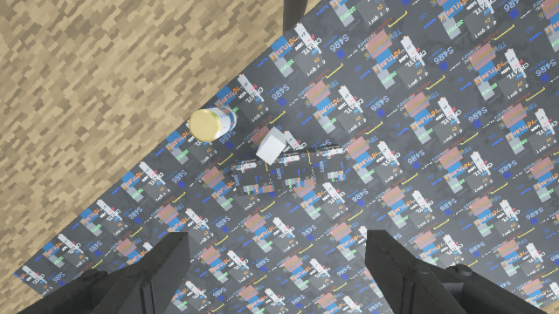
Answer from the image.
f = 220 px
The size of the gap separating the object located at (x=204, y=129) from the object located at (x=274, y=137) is 6.7 cm.
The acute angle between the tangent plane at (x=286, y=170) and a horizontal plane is 0 deg.
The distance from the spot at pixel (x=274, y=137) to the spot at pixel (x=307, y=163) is 12.0 cm.
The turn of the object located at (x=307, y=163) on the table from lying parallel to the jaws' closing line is 9 deg.
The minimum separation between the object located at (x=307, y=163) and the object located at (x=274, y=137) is 0.9 cm.
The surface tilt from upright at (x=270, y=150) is 90 deg.
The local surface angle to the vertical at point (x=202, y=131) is 90 deg.
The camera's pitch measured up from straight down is 14 deg.
